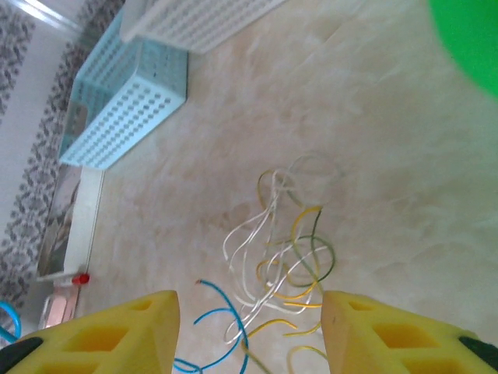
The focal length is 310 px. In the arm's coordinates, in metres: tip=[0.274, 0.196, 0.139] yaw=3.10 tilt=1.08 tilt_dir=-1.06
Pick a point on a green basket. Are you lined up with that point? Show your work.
Green basket: pixel (468, 22)
Going straight down, the gripper lands at: (404, 311)
Gap right in the image ≈ 0.074 m
Gap up in the image ≈ 0.166 m
Image right, in the arm's axes = (cos(yaw), sin(yaw)) = (cos(3.10), sin(3.10)) = (-0.999, 0.042)
Image up, in the arm's axes = (-sin(yaw), cos(yaw)) = (-0.042, -0.999)
Move = gap right * image right + gap up * image up = 0.074 * (-0.999, 0.042) + 0.166 * (-0.042, -0.999) = (-0.081, -0.163) m
Goal = tip + move = (0.274, 0.196) + (-0.081, -0.163) = (0.193, 0.033) m
Distance to move = sqrt((-0.081)^2 + (-0.163)^2) = 0.182 m
Lined up (within 0.02 m)? 0.182 >= 0.02, so no
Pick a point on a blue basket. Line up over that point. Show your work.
Blue basket: pixel (130, 85)
Going straight down, the gripper lands at: (404, 311)
Gap right in the image ≈ -0.248 m
Gap up in the image ≈ 0.270 m
Image right, in the arm's axes = (cos(yaw), sin(yaw)) = (cos(3.10), sin(3.10)) = (-0.999, 0.042)
Image up, in the arm's axes = (-sin(yaw), cos(yaw)) = (-0.042, -0.999)
Move = gap right * image right + gap up * image up = -0.248 * (-0.999, 0.042) + 0.270 * (-0.042, -0.999) = (0.236, -0.280) m
Goal = tip + move = (0.274, 0.196) + (0.236, -0.280) = (0.510, -0.084) m
Distance to move = sqrt(0.236^2 + (-0.280)^2) = 0.366 m
Lined up to begin with (within 0.02 m)? 0.366 >= 0.02, so no
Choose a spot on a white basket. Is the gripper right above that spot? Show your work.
White basket: pixel (191, 25)
Going straight down, the gripper lands at: (404, 311)
Gap right in the image ≈ -0.152 m
Gap up in the image ≈ 0.310 m
Image right, in the arm's axes = (cos(yaw), sin(yaw)) = (cos(3.10), sin(3.10)) = (-0.999, 0.042)
Image up, in the arm's axes = (-sin(yaw), cos(yaw)) = (-0.042, -0.999)
Move = gap right * image right + gap up * image up = -0.152 * (-0.999, 0.042) + 0.310 * (-0.042, -0.999) = (0.139, -0.316) m
Goal = tip + move = (0.274, 0.196) + (0.139, -0.316) = (0.413, -0.120) m
Distance to move = sqrt(0.139^2 + (-0.316)^2) = 0.345 m
Lined up (within 0.02 m)? 0.345 >= 0.02, so no
